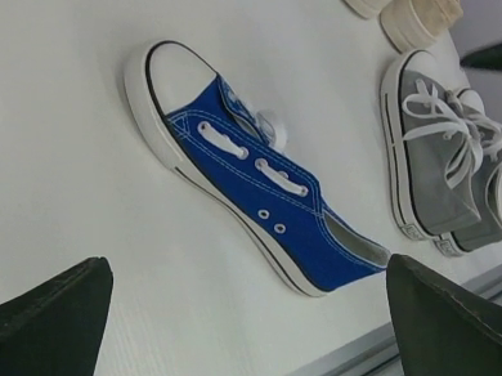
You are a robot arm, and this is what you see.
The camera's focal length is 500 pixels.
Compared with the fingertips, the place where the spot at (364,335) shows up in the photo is lower.
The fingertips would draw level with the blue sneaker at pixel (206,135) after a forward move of 19.1 centimetres.
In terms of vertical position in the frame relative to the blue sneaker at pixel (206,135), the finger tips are further down.
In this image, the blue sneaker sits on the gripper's left.
